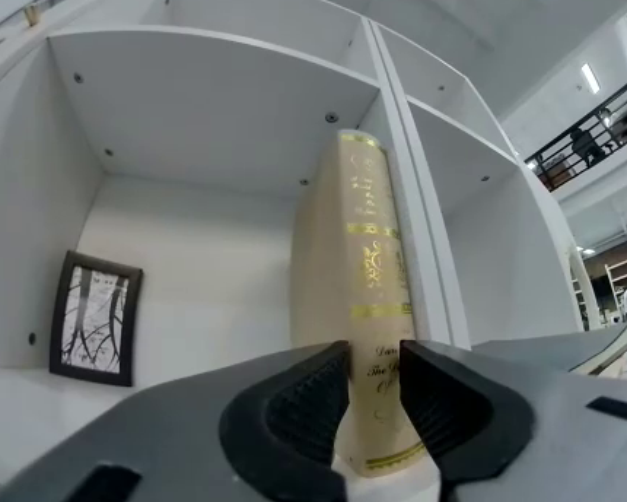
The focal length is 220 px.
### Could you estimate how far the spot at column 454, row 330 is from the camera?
The spot at column 454, row 330 sits about 11.0 cm away.

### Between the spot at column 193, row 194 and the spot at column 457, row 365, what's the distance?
39.8 cm or so.

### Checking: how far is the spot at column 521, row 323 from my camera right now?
Depth: 24.0 cm.

